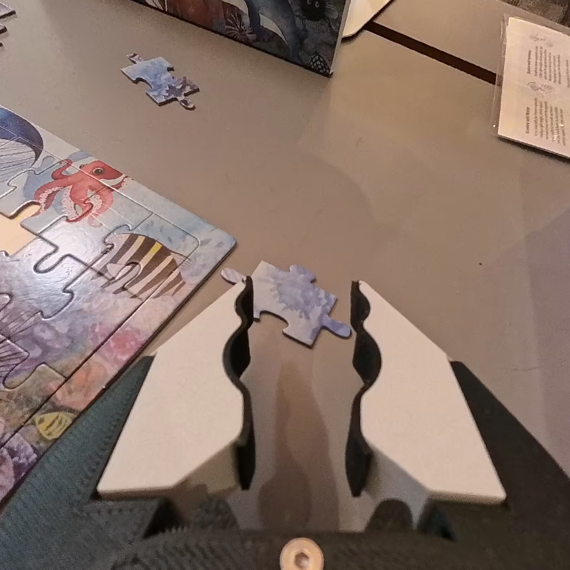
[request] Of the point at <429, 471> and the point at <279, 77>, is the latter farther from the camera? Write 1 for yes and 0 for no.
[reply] 1
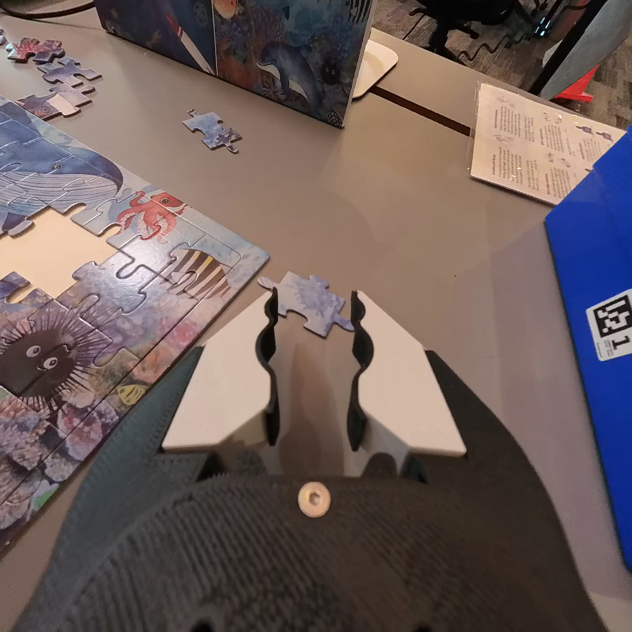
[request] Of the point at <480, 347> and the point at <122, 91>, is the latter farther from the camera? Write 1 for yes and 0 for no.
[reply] 1
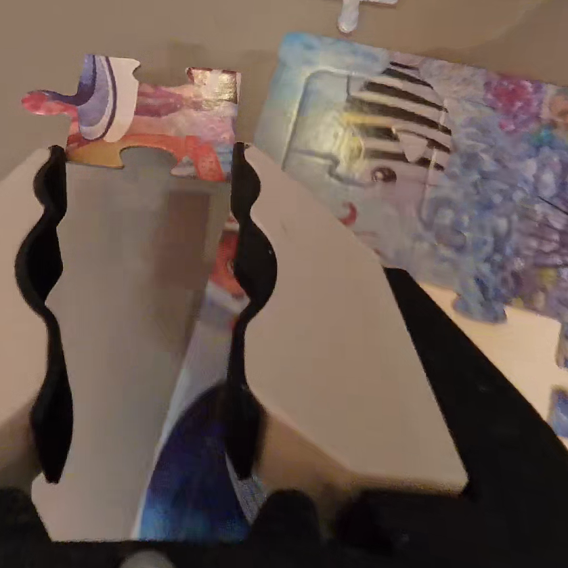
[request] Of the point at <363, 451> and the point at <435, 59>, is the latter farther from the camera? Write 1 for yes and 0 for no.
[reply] 1
